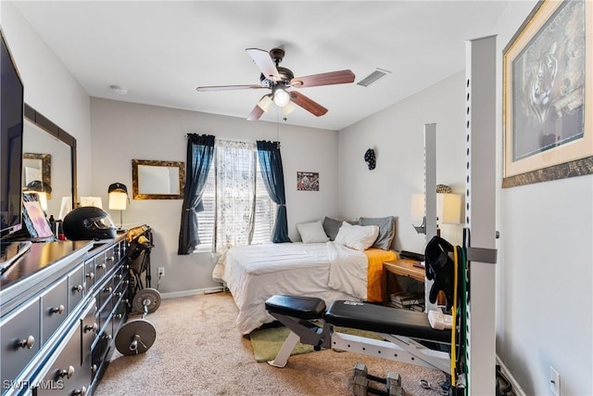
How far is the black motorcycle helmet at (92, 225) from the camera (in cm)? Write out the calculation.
Opposite edges: (62, 227), (115, 226)
Actual size ~ 38.1 cm
Apparent size = sqrt((115 - 62)**2 + (227 - 226)**2) = 53 px
Focal length ~ 260 px
Distance = focal length * actual size / apparent size = 260 * 38.1 / 53 = 186.9 cm
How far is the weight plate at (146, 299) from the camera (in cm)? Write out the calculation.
Opposite edges: (132, 301), (161, 301)
Actual size ~ 33.8 cm
Apparent size = 161 - 132 = 29 px
Distance = focal length * actual size / apparent size = 260 * 33.8 / 29 = 303.0 cm
